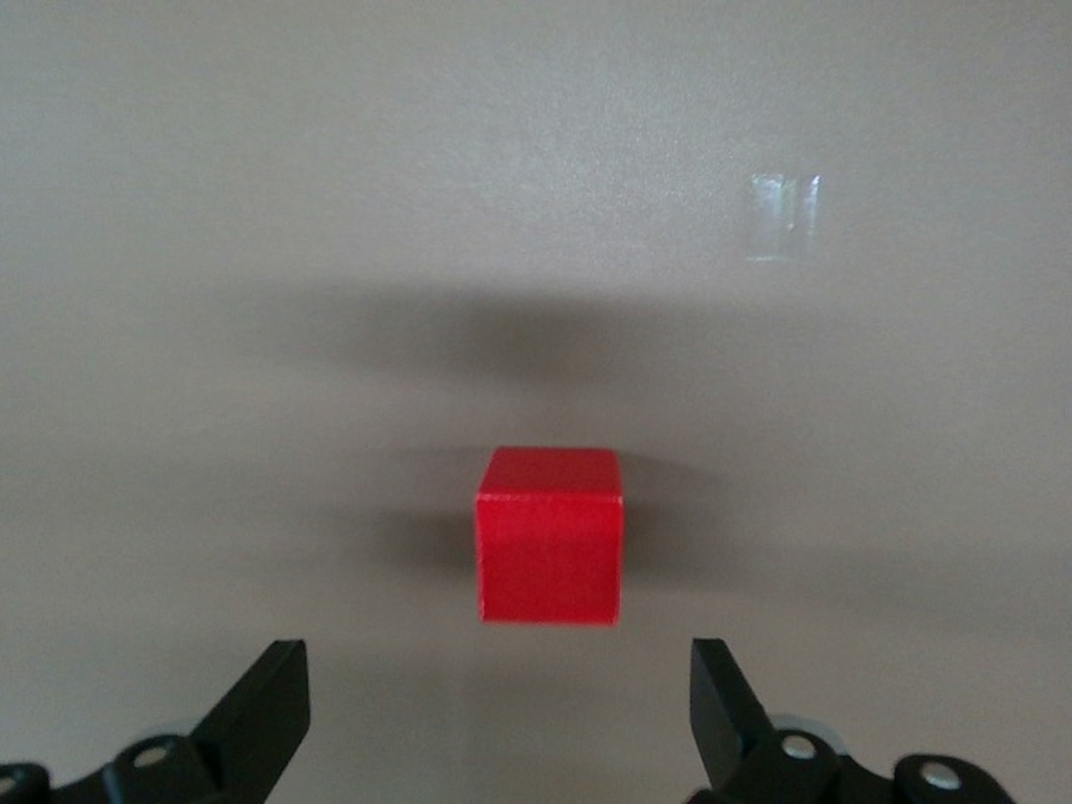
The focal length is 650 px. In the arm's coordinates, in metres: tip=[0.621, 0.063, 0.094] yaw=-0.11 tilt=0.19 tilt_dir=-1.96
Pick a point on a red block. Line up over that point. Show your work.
Red block: at (548, 503)
Where the gripper would land: (519, 547)
Gap right in the image ≈ 0.010 m
Gap up in the image ≈ 0.016 m
Image right, in the arm's axes = (cos(yaw), sin(yaw)) = (cos(-0.11), sin(-0.11)) = (0.994, -0.110)
Image up, in the arm's axes = (-sin(yaw), cos(yaw)) = (0.110, 0.994)
Move = gap right × image right + gap up × image up = 0.010 × (0.994, -0.110) + 0.016 × (0.110, 0.994) = (0.012, 0.015) m
Target = tip + move = (0.621, 0.063) + (0.012, 0.015) = (0.633, 0.078) m
Length of the move = √(0.012² + 0.015²) = 0.019 m
Lined up before moving (within 0.02 m)? 0.019 < 0.02, so yes
